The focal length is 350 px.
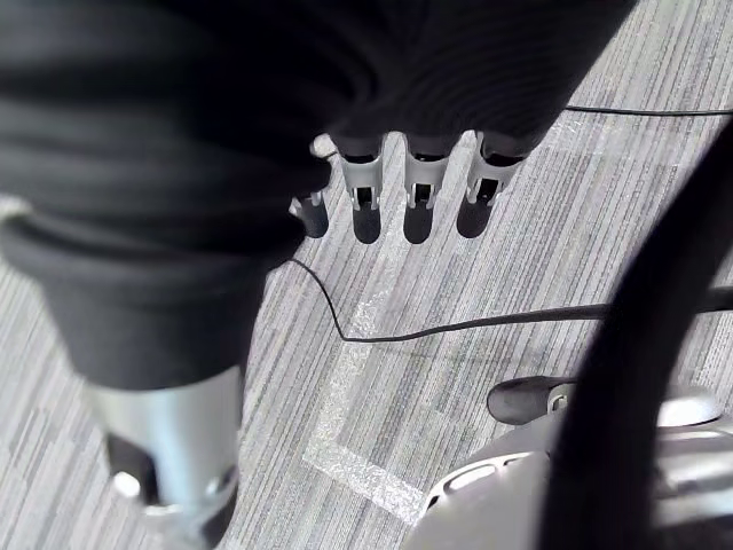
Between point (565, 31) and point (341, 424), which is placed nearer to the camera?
point (565, 31)

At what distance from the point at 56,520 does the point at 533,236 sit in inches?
46.04

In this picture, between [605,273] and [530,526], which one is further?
[605,273]

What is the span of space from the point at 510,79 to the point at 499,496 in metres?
0.149

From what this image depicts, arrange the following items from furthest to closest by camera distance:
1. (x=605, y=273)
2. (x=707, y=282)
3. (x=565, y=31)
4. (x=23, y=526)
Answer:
1. (x=23, y=526)
2. (x=605, y=273)
3. (x=707, y=282)
4. (x=565, y=31)

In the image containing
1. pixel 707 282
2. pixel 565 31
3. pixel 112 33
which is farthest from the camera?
pixel 707 282

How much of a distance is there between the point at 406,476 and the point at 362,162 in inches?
22.04

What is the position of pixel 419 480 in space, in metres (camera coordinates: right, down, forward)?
(0.100, 0.309, 0.556)

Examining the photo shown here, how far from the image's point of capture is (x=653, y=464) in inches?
5.33

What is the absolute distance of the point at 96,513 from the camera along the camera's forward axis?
742 mm

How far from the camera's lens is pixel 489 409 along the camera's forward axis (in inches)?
21.58

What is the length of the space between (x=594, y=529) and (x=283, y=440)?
61.0 centimetres

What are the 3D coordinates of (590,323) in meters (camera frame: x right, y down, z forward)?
(0.359, 0.054, 0.532)

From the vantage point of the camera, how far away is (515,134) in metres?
0.089

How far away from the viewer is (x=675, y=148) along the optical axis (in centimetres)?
53.8

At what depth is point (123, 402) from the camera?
0.205 ft

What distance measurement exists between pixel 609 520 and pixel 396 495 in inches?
20.28

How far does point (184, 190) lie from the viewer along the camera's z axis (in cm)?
5.1

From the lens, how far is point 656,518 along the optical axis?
0.126 m

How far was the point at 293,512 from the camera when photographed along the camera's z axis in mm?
608

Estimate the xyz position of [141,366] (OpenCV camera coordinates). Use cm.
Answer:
(-3.8, 1.4, 6.1)

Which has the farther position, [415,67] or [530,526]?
[530,526]
